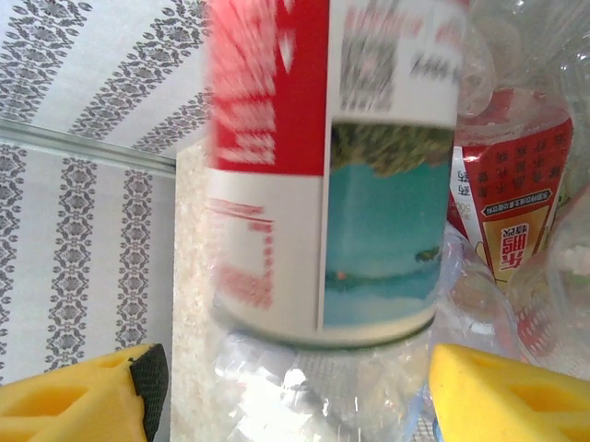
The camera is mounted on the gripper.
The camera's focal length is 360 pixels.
Q: Let me know the depth of the surface at column 507, row 226. In millimetres, please. Just the number.
A: 199
Q: Need the camera-distance difference: the surface at column 115, row 180 minus the surface at column 368, row 61. In millimetres, please. Just the number.
A: 792
Q: Tell me how far it is between the surface at column 397, row 207 and the surface at column 368, row 61. In millimetres, please. Just the number.
A: 33
Q: From where the camera stands, is the surface at column 397, row 207 or the surface at column 531, row 200 closer?
A: surface at column 397, row 207
Q: What's the camera's distance to the surface at column 329, row 50, in millimetres? Just the number.
A: 75
Q: Next, the distance between the surface at column 507, row 226 and the surface at column 531, row 200. In millimetres, please. Just the number.
A: 18
Q: What's the depth to the surface at column 537, row 211, in millimetres? Just the number.
A: 194
